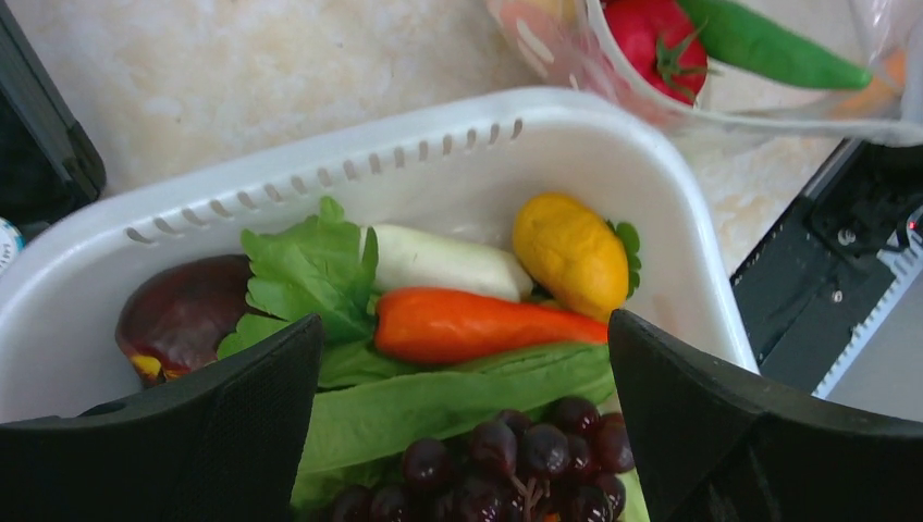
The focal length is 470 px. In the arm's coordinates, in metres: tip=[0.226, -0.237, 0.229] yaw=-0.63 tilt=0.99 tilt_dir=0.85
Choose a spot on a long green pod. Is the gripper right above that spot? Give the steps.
Long green pod: at (748, 42)
Spot straight below the gripper: (444, 319)
Gap right in the image ≈ 0.165 m
Gap up in the image ≈ 0.151 m
Image right, in the arm's axes = (cos(yaw), sin(yaw)) = (cos(-0.63), sin(-0.63)) = (0.808, -0.589)
Image up, in the arm's axes = (-sin(yaw), cos(yaw)) = (0.589, 0.808)
Move = gap right * image right + gap up * image up = 0.165 * (0.808, -0.589) + 0.151 * (0.589, 0.808) = (0.222, 0.025) m
New position = tip + move = (0.226, -0.237) + (0.222, 0.025) = (0.448, -0.212) m
Distance to move = sqrt(0.222^2 + 0.025^2) = 0.223 m
Lined up (within 0.02 m)? 0.223 >= 0.02, so no
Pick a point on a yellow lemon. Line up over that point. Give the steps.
Yellow lemon: at (568, 249)
Spot straight below the gripper: (444, 319)
Gap right in the image ≈ 0.074 m
Gap up in the image ≈ 0.040 m
Image right, in the arm's axes = (cos(yaw), sin(yaw)) = (cos(-0.63), sin(-0.63)) = (0.808, -0.589)
Image up, in the arm's axes = (-sin(yaw), cos(yaw)) = (0.589, 0.808)
Move = gap right * image right + gap up * image up = 0.074 * (0.808, -0.589) + 0.040 * (0.589, 0.808) = (0.083, -0.011) m
New position = tip + move = (0.226, -0.237) + (0.083, -0.011) = (0.309, -0.248) m
Distance to move = sqrt(0.083^2 + (-0.011)^2) = 0.084 m
Lined up before moving (within 0.02 m)? 0.084 >= 0.02, so no
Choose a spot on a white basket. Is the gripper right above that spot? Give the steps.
White basket: at (437, 169)
Spot straight below the gripper: (444, 319)
Gap right in the image ≈ -0.005 m
Gap up in the image ≈ 0.077 m
Image right, in the arm's axes = (cos(yaw), sin(yaw)) = (cos(-0.63), sin(-0.63)) = (0.808, -0.589)
Image up, in the arm's axes = (-sin(yaw), cos(yaw)) = (0.589, 0.808)
Move = gap right * image right + gap up * image up = -0.005 * (0.808, -0.589) + 0.077 * (0.589, 0.808) = (0.041, 0.065) m
New position = tip + move = (0.226, -0.237) + (0.041, 0.065) = (0.267, -0.172) m
Distance to move = sqrt(0.041^2 + 0.065^2) = 0.077 m
Lined up (within 0.02 m)? 0.077 >= 0.02, so no
